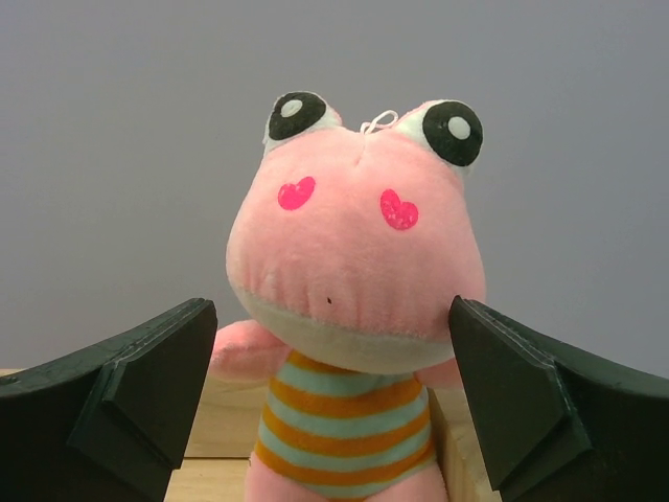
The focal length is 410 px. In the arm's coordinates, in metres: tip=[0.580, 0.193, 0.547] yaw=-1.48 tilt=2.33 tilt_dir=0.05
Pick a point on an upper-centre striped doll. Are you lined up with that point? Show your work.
Upper-centre striped doll: at (351, 255)
Going straight down, the gripper lands at: (324, 301)
Offset right in the image ≈ 0.011 m
Offset up in the image ≈ -0.012 m, after correcting for the viewing angle (in raw pixels, the point is above the landing spot)
Image right, in the arm's axes = (cos(yaw), sin(yaw)) = (cos(-1.48), sin(-1.48)) = (0.091, -0.996)
Image up, in the arm's axes = (-sin(yaw), cos(yaw)) = (0.996, 0.091)
Move = offset right · image right + offset up · image up = 0.011 · (0.091, -0.996) + (-0.012) · (0.996, 0.091) = (-0.011, -0.012) m
Target = tip + move = (0.580, 0.193) + (-0.011, -0.012) = (0.569, 0.181) m
Length of the move = √((-0.011)² + (-0.012)²) = 0.016 m
Lined up (within 0.02 m)? 0.016 < 0.02, so yes
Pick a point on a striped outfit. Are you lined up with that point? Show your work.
Striped outfit: at (345, 433)
Going straight down, the gripper lands at: (324, 301)
Offset right in the image ≈ 0.006 m
Offset up in the image ≈ 0.012 m, after correcting for the viewing angle (in raw pixels, the point is below the landing spot)
Image right, in the arm's axes = (cos(yaw), sin(yaw)) = (cos(-1.48), sin(-1.48)) = (0.091, -0.996)
Image up, in the arm's axes = (-sin(yaw), cos(yaw)) = (0.996, 0.091)
Move = offset right · image right + offset up · image up = 0.006 · (0.091, -0.996) + 0.012 · (0.996, 0.091) = (0.012, -0.005) m
Target = tip + move = (0.580, 0.193) + (0.012, -0.005) = (0.592, 0.188) m
Length of the move = √(0.012² + (-0.005)²) = 0.013 m
Lined up (within 0.02 m)? 0.013 < 0.02, so yes
